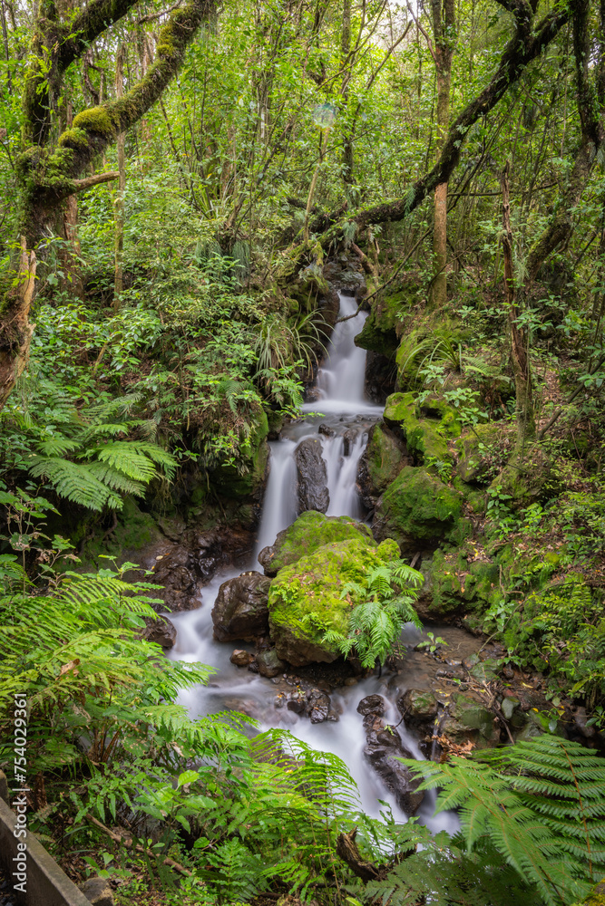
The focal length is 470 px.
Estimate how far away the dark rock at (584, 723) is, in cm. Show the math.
Opposite edges: (577, 706), (592, 737)
Real size: about 27.4 cm
Apparent size = sqrt((592 - 577)^2 + (737 - 706)^2) = 34 px
Depth = focal length * real size / apparent size = 470 * 27.4 / 34 = 378.8 cm
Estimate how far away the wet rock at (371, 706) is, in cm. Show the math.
Opposite edges: (356, 709), (385, 709)
Real size: about 31.4 cm
Apparent size = 385 - 356 = 29 px
Depth = focal length * real size / apparent size = 470 * 31.4 / 29 = 508.9 cm
